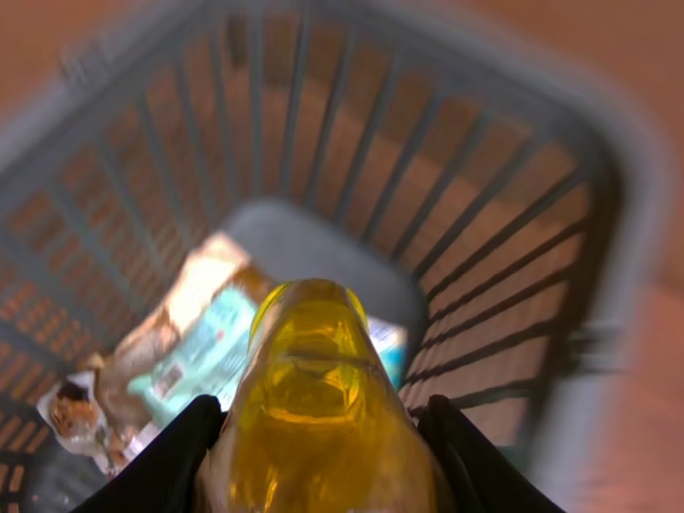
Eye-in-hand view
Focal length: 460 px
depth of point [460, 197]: 37.1 cm
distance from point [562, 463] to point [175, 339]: 29.6 cm
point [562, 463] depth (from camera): 18.6 cm
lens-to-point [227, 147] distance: 39.4 cm
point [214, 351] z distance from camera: 37.8 cm
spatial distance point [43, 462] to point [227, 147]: 29.4 cm
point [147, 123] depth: 28.7 cm
